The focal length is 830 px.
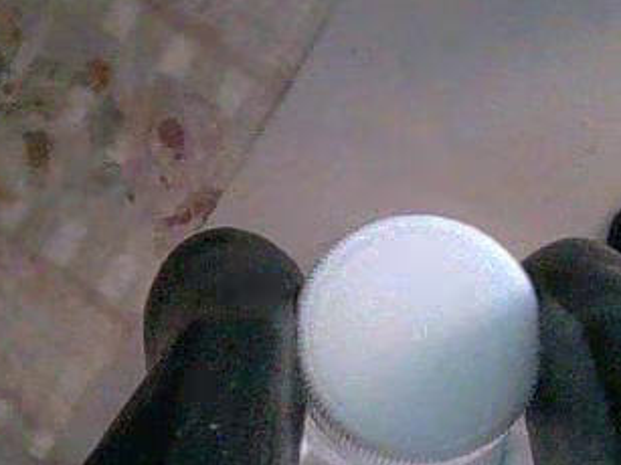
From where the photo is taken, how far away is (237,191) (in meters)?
0.669

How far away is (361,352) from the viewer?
0.085 m

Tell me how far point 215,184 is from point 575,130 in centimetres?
28.4

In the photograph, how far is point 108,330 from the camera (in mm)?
708

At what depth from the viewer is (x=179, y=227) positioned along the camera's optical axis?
683mm

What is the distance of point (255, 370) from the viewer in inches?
2.82

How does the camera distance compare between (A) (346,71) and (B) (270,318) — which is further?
(A) (346,71)

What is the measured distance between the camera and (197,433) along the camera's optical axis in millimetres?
64

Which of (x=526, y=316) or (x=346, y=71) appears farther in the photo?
(x=346, y=71)

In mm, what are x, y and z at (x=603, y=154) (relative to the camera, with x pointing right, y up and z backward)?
(219, 58, -605)

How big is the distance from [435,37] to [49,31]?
0.313 meters

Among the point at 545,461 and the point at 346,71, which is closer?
the point at 545,461

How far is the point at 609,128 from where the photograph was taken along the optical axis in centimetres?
60.2

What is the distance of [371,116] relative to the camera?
0.639 meters

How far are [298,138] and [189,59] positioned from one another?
0.108 m

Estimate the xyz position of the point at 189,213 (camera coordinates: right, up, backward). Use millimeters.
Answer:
(-98, 15, -680)

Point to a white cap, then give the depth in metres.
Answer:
(419, 344), 0.086 metres

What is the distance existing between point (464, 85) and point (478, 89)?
0.036 feet
